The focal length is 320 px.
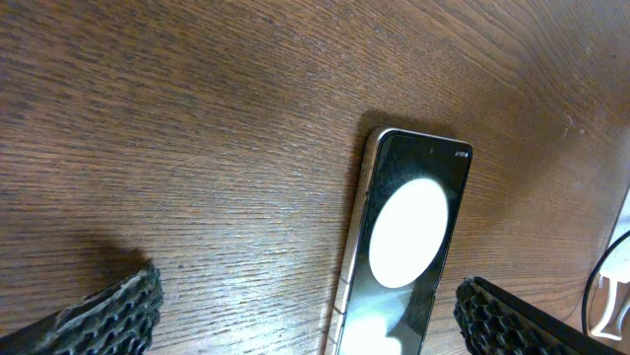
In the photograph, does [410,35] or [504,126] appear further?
[504,126]

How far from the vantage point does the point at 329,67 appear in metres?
0.120

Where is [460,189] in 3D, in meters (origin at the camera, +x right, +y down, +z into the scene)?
(0.078, 0.006, 0.171)

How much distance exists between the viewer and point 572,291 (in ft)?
1.242

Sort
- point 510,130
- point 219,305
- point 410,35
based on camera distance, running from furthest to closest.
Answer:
point 510,130 → point 410,35 → point 219,305

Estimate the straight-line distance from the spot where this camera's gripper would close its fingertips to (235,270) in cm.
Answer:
3.4

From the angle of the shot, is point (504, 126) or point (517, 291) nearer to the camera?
point (504, 126)

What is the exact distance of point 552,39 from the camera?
21.6 centimetres

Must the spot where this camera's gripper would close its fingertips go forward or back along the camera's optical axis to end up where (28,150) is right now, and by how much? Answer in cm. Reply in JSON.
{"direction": "back", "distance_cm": 1.9}

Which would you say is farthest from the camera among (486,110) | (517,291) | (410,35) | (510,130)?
(517,291)

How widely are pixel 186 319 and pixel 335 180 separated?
0.074 meters

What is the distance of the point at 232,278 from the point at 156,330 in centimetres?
2.9

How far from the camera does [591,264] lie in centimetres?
40.2

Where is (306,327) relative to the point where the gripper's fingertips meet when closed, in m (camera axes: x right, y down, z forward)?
(-0.003, 0.033, 0.046)

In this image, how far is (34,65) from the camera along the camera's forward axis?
0.074 meters

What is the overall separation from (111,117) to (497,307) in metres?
0.112

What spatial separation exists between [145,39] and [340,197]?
88mm

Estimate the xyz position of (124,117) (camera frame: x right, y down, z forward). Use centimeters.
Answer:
(-5.2, -1.6, 8.6)

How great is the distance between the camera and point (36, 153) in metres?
0.078

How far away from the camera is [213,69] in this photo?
0.317ft

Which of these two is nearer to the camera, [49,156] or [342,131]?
[49,156]

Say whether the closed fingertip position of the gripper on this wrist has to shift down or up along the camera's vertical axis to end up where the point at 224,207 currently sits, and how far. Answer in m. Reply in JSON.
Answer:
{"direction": "up", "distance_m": 0.024}

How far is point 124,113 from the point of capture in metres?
0.086

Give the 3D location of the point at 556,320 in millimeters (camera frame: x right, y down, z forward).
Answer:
(51, 30, 67)

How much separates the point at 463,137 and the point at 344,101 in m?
0.088

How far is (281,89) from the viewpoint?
0.361 ft

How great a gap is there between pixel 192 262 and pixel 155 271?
1.4 centimetres
